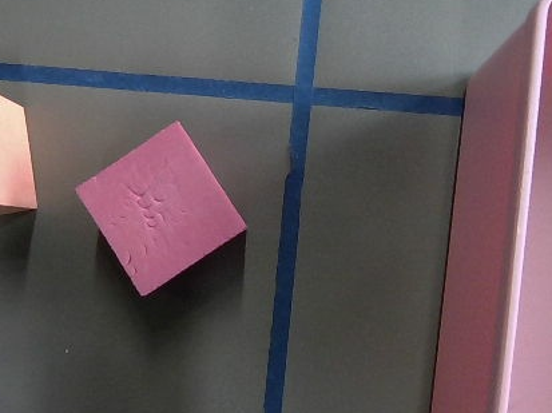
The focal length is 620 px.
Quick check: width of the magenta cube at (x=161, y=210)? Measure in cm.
5.9 cm
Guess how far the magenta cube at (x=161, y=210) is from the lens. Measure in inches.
11.5 in
